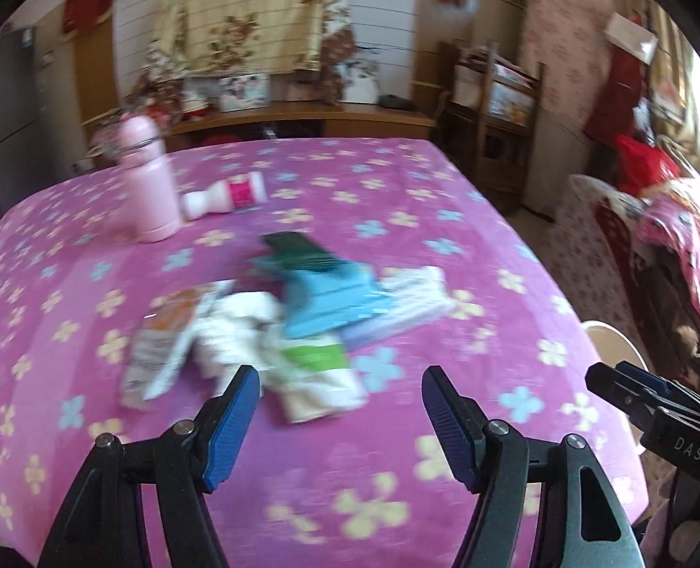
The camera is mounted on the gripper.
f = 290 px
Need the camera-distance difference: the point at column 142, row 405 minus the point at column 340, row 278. -82 mm
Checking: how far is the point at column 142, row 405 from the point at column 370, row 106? 1624 mm
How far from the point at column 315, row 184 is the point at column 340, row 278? 279 mm
